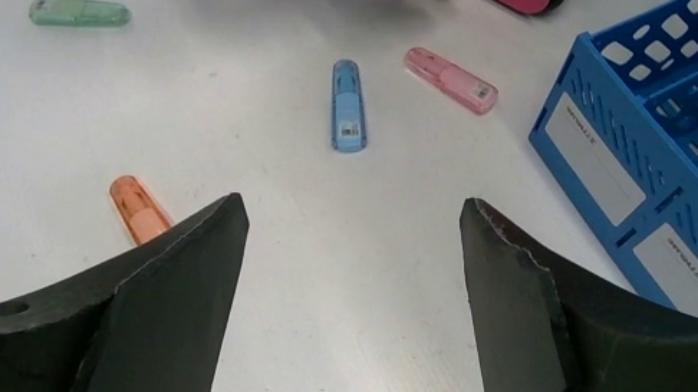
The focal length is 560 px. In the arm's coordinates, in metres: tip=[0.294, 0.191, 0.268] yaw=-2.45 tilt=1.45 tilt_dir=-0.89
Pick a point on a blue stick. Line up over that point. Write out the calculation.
Blue stick: pixel (349, 105)
Spot straight below the gripper: (351, 381)
Gap right in the picture ≈ -0.007 m
Gap up in the picture ≈ 0.202 m
Picture right, in the arm's axes = (cos(yaw), sin(yaw)) = (cos(-2.45), sin(-2.45)) = (-0.770, -0.638)
Picture up, in the arm's axes = (-sin(yaw), cos(yaw)) = (0.638, -0.770)
Move = gap right · picture right + gap up · picture up = -0.007 · (-0.770, -0.638) + 0.202 · (0.638, -0.770) = (0.134, -0.151) m
Target = tip + move = (0.294, 0.191) + (0.134, -0.151) = (0.428, 0.040) m
Length of the move = √(0.134² + (-0.151)²) = 0.202 m
Lined up to begin with (within 0.02 m)? 0.202 ≥ 0.02, so no
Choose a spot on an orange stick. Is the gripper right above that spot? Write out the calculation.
Orange stick: pixel (137, 206)
Spot straight below the gripper: (351, 381)
Gap right in the picture ≈ -0.157 m
Gap up in the picture ≈ 0.114 m
Picture right, in the arm's axes = (cos(yaw), sin(yaw)) = (cos(-2.45), sin(-2.45)) = (-0.770, -0.638)
Picture up, in the arm's axes = (-sin(yaw), cos(yaw)) = (0.638, -0.770)
Move = gap right · picture right + gap up · picture up = -0.157 · (-0.770, -0.638) + 0.114 · (0.638, -0.770) = (0.194, 0.012) m
Target = tip + move = (0.294, 0.191) + (0.194, 0.012) = (0.488, 0.203) m
Length of the move = √(0.194² + 0.012²) = 0.194 m
Lined up (within 0.02 m)? 0.194 ≥ 0.02, so no
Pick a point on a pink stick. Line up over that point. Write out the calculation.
Pink stick: pixel (450, 79)
Spot straight below the gripper: (351, 381)
Gap right in the picture ≈ 0.075 m
Gap up in the picture ≈ 0.230 m
Picture right, in the arm's axes = (cos(yaw), sin(yaw)) = (cos(-2.45), sin(-2.45)) = (-0.770, -0.638)
Picture up, in the arm's axes = (-sin(yaw), cos(yaw)) = (0.638, -0.770)
Move = gap right · picture right + gap up · picture up = 0.075 · (-0.770, -0.638) + 0.230 · (0.638, -0.770) = (0.089, -0.225) m
Target = tip + move = (0.294, 0.191) + (0.089, -0.225) = (0.383, -0.034) m
Length of the move = √(0.089² + (-0.225)²) = 0.242 m
Lined up to begin with (within 0.02 m)? 0.242 ≥ 0.02, so no
